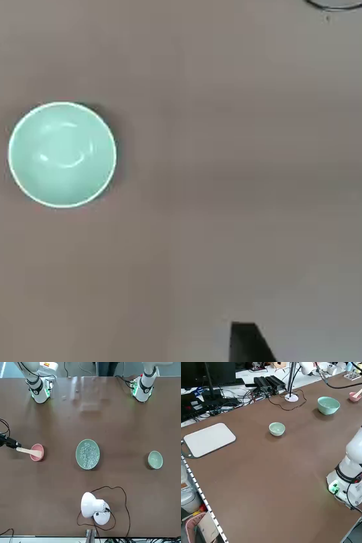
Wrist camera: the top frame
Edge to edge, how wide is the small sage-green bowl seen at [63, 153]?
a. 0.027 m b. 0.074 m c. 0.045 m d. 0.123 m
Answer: d
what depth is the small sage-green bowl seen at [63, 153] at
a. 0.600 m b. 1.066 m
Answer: a
